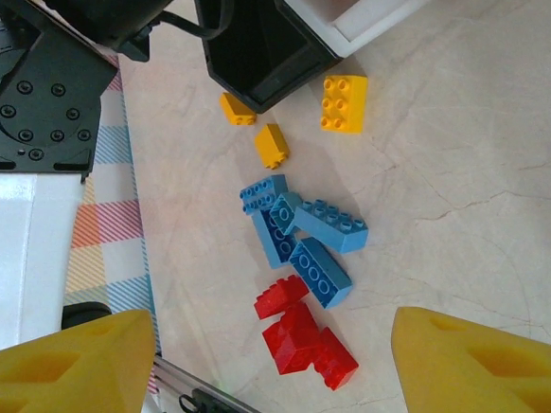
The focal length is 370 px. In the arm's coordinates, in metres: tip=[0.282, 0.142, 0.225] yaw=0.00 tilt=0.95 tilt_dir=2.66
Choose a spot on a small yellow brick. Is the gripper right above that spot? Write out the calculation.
Small yellow brick: at (239, 114)
Going straight down, the gripper lands at: (543, 226)
Offset right in the image ≈ -0.287 m
Offset up in the image ≈ 0.096 m
Image right, in the arm's axes = (cos(yaw), sin(yaw)) = (cos(0.00), sin(0.00)) = (1.000, 0.000)
Image up, in the arm's axes = (-sin(yaw), cos(yaw)) = (0.000, 1.000)
Move = offset right × image right + offset up × image up = -0.287 × (1.000, 0.000) + 0.096 × (0.000, 1.000) = (-0.287, 0.096) m
New position = tip + move = (0.282, 0.142) + (-0.287, 0.096) = (-0.005, 0.238) m
Distance to move = √((-0.287)² + 0.096²) = 0.303 m
Lined up (within 0.02 m)? 0.303 ≥ 0.02, so no
